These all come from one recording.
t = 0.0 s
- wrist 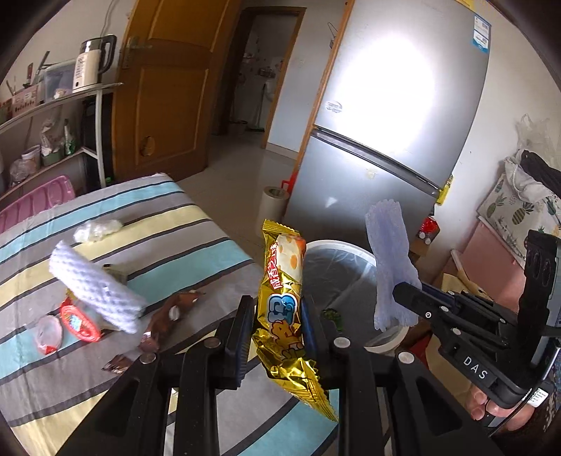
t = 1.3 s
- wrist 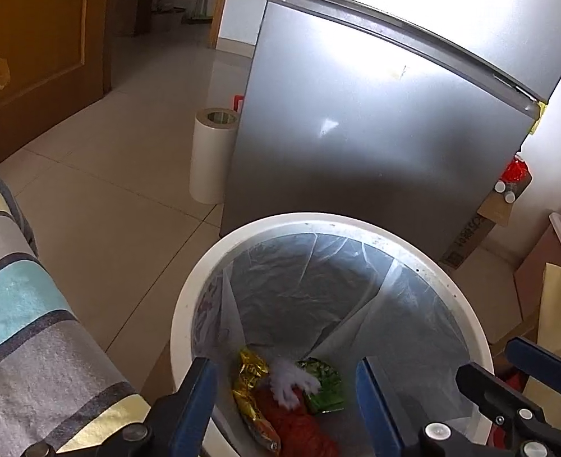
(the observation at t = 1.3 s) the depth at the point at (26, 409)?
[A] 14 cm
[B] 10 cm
B
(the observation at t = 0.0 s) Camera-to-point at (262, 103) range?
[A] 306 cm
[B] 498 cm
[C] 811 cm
A
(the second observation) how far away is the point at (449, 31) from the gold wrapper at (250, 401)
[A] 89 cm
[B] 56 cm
B
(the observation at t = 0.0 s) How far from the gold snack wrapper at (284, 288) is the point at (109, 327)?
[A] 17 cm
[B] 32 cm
A
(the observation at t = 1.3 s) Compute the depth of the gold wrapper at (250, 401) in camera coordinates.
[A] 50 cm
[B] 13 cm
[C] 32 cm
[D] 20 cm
C
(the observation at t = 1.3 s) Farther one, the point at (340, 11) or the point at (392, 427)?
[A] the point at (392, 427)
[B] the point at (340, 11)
B
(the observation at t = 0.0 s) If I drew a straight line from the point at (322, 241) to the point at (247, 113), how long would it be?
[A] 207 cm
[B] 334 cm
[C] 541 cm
B
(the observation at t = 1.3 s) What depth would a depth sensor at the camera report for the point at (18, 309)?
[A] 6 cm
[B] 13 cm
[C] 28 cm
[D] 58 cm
B
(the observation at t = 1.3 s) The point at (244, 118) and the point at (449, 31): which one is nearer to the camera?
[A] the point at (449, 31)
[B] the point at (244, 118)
A
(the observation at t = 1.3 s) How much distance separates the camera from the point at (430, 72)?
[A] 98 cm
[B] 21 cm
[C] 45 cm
C
